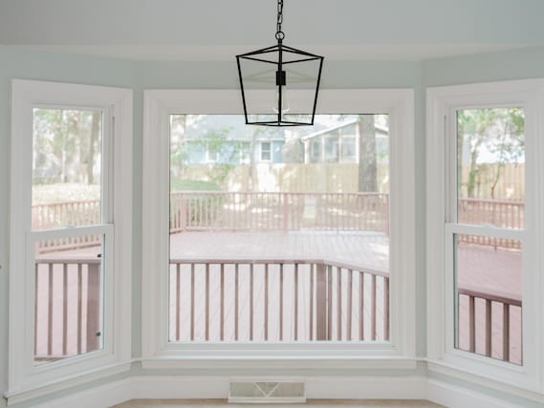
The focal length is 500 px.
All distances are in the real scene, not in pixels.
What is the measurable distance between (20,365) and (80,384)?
0.37 metres

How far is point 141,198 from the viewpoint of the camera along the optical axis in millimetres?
3130

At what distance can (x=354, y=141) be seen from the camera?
3266 mm

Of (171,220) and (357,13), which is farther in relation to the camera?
(171,220)

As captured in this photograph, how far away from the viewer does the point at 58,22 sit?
8.83 feet

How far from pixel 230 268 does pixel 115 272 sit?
726 mm

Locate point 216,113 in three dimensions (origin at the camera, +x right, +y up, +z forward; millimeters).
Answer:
(-353, 579, 3202)

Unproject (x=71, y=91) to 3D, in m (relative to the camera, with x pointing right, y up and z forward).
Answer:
(-1.15, 0.65, 2.89)

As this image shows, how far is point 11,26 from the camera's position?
2.66 m

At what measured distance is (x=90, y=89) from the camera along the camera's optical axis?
9.70ft

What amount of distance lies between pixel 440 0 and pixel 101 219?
91.5 inches

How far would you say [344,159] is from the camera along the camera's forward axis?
3291 mm

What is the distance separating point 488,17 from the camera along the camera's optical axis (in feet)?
8.68

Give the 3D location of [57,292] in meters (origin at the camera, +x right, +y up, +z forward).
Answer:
(-1.28, -0.53, 3.02)

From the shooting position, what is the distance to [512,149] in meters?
2.85

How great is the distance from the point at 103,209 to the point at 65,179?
0.29m

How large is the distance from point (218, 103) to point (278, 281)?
1.21 meters

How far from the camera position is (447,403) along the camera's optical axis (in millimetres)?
3016

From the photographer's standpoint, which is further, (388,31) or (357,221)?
(357,221)

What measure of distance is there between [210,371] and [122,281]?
790mm
